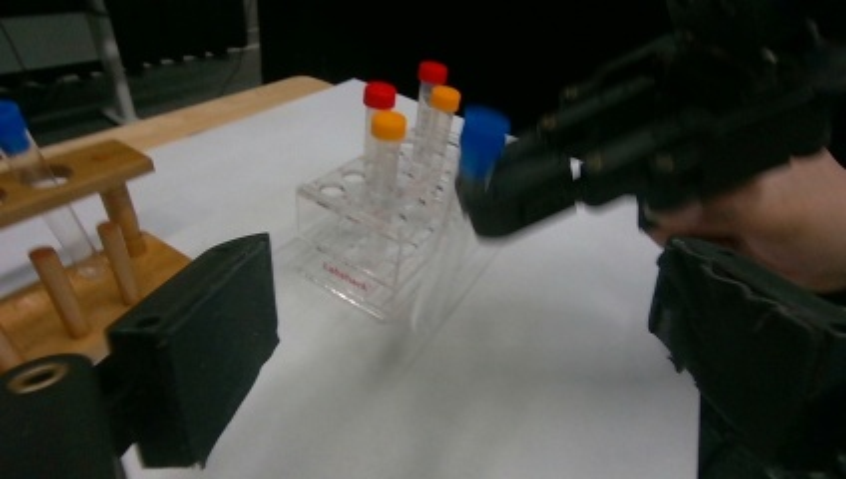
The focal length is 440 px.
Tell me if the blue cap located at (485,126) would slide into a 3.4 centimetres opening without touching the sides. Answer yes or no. Yes.
